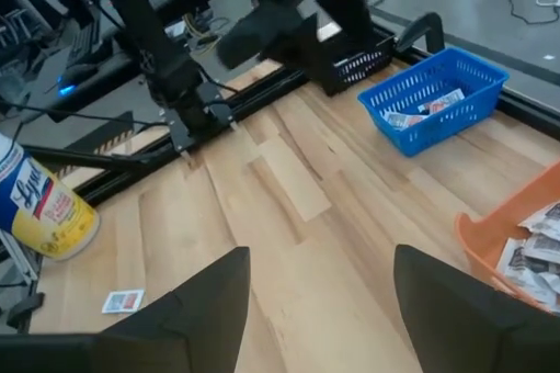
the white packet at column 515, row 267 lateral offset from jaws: Right 19.4 centimeters
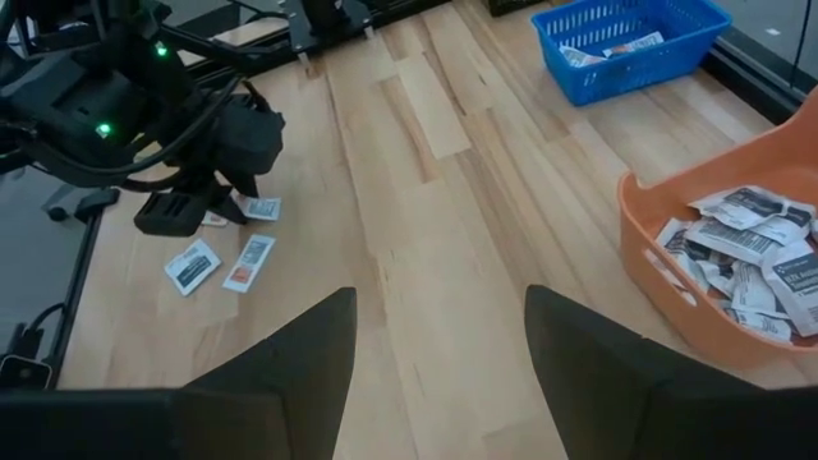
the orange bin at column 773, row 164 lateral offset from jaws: Right 28.6 centimeters
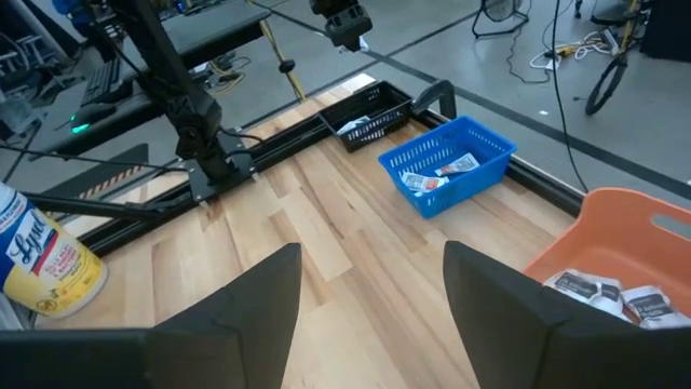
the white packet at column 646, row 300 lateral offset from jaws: Right 27.1 centimeters
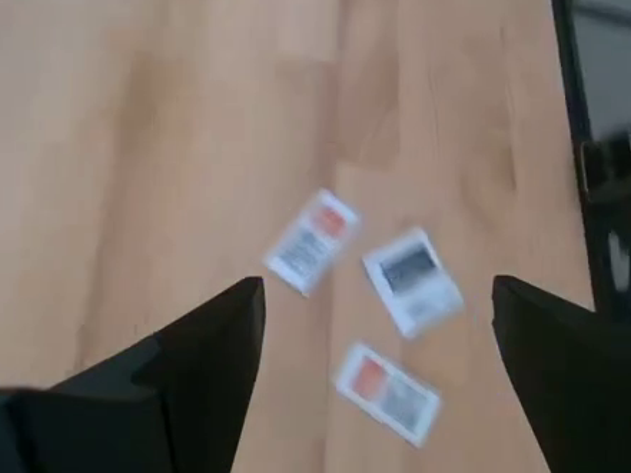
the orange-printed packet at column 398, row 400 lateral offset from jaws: Right 2.5 centimeters
